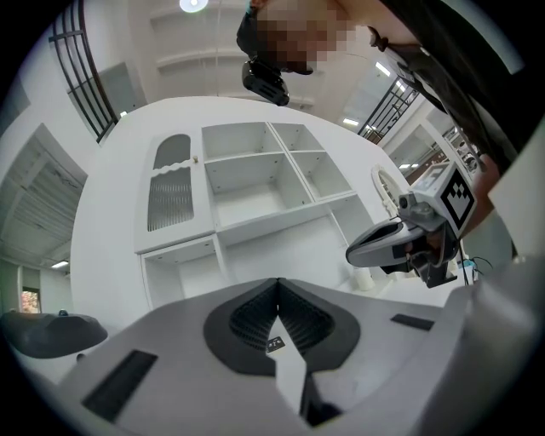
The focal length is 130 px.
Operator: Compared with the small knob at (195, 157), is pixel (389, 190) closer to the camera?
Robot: Nope.
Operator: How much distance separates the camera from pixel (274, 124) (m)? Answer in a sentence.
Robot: From the lens, pixel (274, 124) is about 0.730 m away.
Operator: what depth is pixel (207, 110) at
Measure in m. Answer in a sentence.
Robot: Looking through the camera, pixel (207, 110) is about 1.070 m away.
